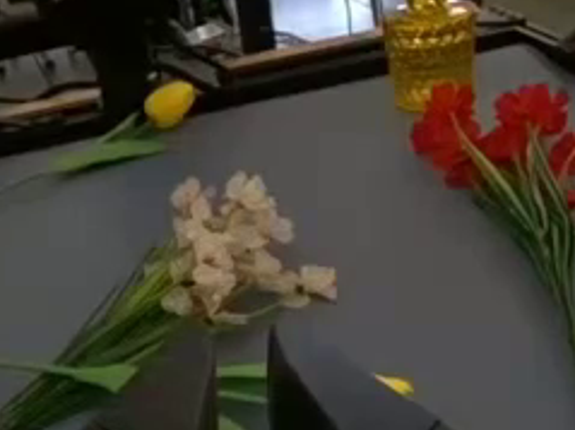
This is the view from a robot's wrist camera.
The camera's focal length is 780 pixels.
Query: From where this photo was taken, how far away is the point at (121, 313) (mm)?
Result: 391
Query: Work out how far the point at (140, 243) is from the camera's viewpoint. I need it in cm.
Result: 50.7
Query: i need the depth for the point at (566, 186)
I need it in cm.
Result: 48.5
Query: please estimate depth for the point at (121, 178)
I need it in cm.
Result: 61.4
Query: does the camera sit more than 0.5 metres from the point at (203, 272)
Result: No
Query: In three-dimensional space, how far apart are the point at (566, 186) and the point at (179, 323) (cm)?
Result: 24.6
